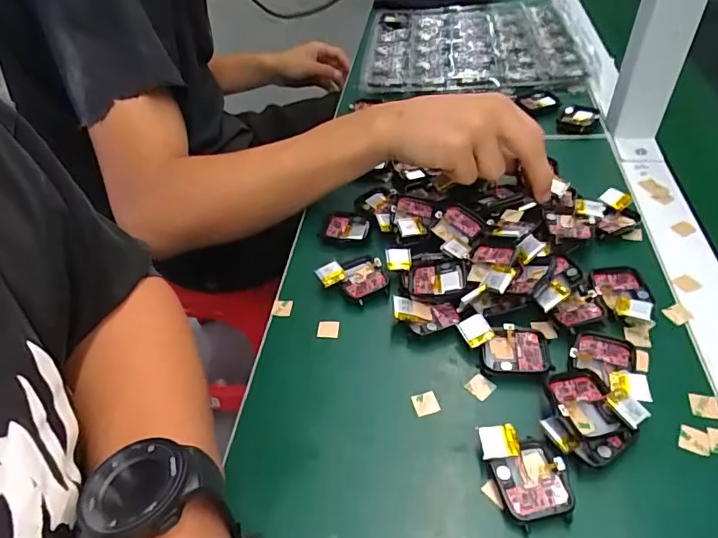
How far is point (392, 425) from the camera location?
316mm

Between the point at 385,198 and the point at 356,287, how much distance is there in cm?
11.2

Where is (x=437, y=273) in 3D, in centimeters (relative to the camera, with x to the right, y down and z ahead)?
(6.0, 0.4, 38.6)

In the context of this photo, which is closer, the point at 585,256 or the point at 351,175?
the point at 585,256

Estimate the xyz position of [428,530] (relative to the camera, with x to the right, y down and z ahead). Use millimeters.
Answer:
(37, 141, 268)

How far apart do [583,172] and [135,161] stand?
468mm

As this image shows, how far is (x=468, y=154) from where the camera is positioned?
0.409m

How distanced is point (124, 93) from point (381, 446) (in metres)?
0.387

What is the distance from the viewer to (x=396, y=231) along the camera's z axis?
42.8cm

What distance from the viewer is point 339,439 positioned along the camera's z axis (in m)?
0.307

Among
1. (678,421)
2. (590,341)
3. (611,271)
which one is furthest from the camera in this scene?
(611,271)

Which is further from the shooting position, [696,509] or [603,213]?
[603,213]

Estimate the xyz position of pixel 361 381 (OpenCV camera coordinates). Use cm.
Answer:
(0.2, 7.7, 34.2)

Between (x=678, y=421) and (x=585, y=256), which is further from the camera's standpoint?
(x=585, y=256)

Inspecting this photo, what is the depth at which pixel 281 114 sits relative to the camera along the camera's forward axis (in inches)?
35.24

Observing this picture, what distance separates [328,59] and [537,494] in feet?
2.613

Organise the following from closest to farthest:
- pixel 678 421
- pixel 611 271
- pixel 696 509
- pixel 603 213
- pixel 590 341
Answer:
pixel 696 509
pixel 678 421
pixel 590 341
pixel 611 271
pixel 603 213

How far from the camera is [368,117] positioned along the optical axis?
0.440 metres

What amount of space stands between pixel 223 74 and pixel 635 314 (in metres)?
0.823

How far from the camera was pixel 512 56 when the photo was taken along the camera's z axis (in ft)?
2.160

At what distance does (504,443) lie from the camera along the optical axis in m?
0.286

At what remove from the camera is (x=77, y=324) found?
10.78 inches

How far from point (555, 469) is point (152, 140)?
1.393ft
